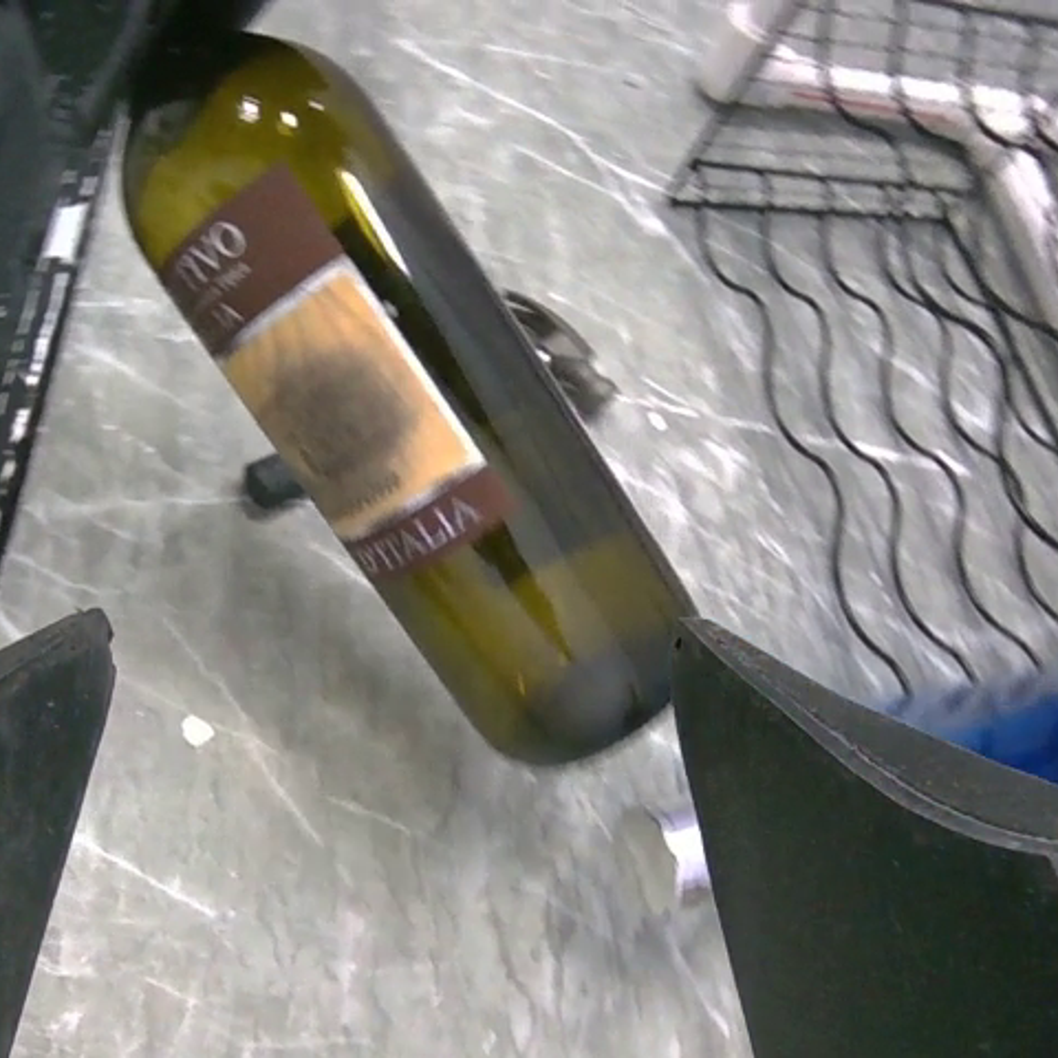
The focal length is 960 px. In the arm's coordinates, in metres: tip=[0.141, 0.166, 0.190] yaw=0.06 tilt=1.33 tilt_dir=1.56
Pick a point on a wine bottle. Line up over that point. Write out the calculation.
Wine bottle: at (303, 247)
Where the gripper would land: (244, 824)
Offset right in the image ≈ -0.012 m (measured in the arm's xy plane; from this camera angle, the point appears right of the landing spot)
Offset up in the image ≈ 0.109 m
Image right, in the arm's axes = (cos(yaw), sin(yaw)) = (cos(0.06), sin(0.06)) = (0.998, 0.060)
Image up, in the arm's axes = (-sin(yaw), cos(yaw)) = (-0.060, 0.998)
Move = offset right · image right + offset up · image up = -0.012 · (0.998, 0.060) + 0.109 · (-0.060, 0.998) = (-0.019, 0.108) m
New position = tip + move = (0.141, 0.166) + (-0.019, 0.108) = (0.122, 0.274) m
Length of the move = √((-0.019)² + 0.108²) = 0.110 m
Lined up before the move (within 0.02 m)? 0.110 ≥ 0.02, so no
